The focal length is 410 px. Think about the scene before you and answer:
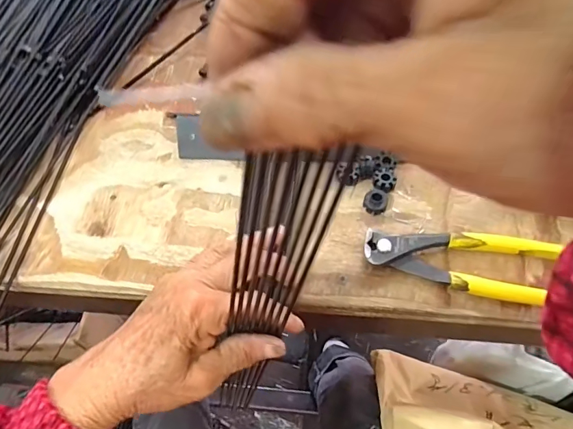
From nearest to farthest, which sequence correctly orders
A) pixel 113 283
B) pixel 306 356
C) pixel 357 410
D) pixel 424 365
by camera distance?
1. pixel 113 283
2. pixel 357 410
3. pixel 424 365
4. pixel 306 356

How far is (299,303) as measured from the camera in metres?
0.289

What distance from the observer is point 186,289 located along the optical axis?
0.792ft

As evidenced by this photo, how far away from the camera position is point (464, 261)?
0.300 metres

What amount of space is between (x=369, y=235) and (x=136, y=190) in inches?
7.87

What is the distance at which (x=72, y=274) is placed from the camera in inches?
12.06

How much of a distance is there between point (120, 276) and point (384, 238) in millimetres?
195

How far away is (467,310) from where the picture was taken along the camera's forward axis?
281mm

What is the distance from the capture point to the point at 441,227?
0.318 m

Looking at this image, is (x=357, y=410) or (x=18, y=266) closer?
(x=18, y=266)

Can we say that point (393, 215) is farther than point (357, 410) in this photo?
No

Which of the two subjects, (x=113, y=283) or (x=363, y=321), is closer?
(x=113, y=283)

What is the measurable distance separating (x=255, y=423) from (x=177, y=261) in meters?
0.790

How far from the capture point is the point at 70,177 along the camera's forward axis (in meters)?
0.358

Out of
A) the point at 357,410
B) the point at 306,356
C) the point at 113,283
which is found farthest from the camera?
the point at 306,356

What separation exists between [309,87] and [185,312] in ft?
0.592

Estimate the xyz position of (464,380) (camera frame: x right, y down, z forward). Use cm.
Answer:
(24.4, 22.7, 56.1)

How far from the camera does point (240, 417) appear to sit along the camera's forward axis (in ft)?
3.175

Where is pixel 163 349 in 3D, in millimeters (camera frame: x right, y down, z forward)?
(-68, 75, 227)

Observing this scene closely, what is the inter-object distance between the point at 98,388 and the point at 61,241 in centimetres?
14.2

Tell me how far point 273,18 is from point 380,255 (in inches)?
8.95

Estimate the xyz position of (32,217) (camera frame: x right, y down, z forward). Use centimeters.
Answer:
(-20.6, 0.3, 33.2)

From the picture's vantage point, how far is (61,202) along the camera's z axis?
0.343 meters
